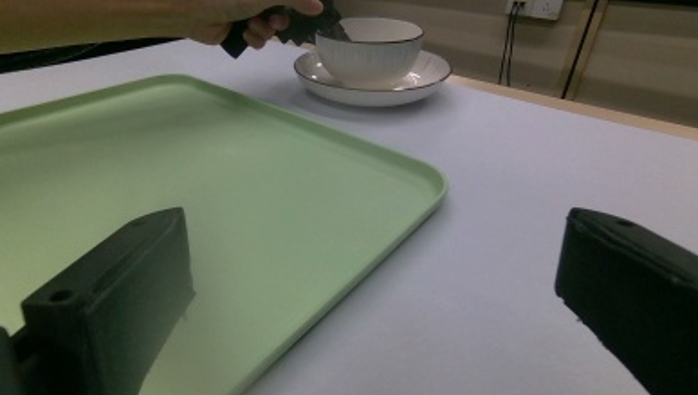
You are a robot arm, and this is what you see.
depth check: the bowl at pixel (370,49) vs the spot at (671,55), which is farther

The spot at (671,55)

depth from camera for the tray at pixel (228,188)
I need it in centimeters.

28.2 centimeters

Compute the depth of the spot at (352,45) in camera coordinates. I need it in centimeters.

38.7 centimeters

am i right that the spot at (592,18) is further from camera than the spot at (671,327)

Yes

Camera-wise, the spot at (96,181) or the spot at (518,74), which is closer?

The spot at (96,181)

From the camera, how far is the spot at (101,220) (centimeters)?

24.9 centimeters

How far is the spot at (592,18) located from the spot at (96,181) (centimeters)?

151.3 centimeters

